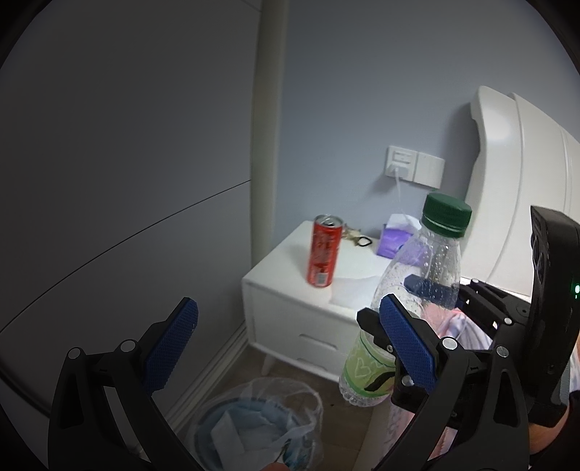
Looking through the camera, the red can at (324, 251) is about 41.1 centimeters away.
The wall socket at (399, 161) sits 54.2 centimeters from the camera.
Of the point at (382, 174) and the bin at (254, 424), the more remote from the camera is the point at (382, 174).
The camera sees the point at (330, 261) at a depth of 42.4 centimeters.
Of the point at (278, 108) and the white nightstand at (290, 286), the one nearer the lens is the white nightstand at (290, 286).
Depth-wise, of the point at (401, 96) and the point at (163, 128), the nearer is the point at (163, 128).
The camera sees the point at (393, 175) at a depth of 56.6 centimeters.
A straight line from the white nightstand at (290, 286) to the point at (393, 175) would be 41.8 centimeters long.
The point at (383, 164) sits 57.2 centimeters from the camera.
